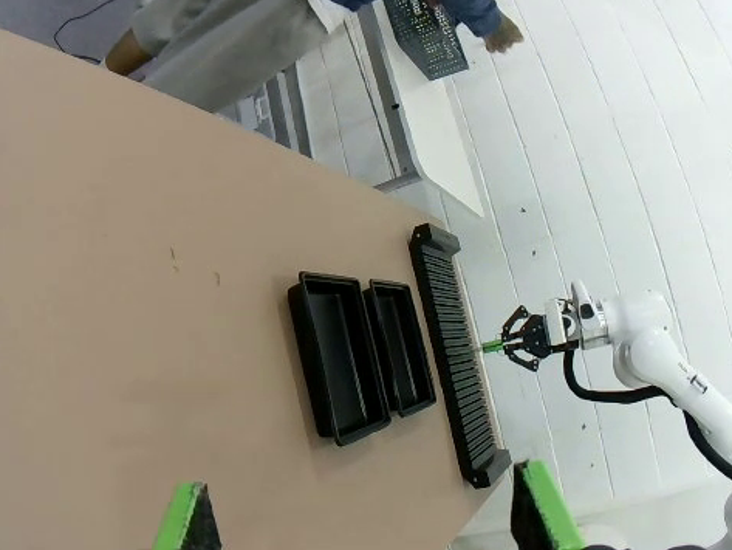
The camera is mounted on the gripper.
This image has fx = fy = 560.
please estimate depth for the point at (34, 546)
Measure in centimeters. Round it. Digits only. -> 26
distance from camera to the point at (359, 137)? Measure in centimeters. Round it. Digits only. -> 249
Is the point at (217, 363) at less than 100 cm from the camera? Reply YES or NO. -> YES
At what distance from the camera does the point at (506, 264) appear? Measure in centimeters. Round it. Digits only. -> 210
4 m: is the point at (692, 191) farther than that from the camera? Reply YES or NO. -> NO
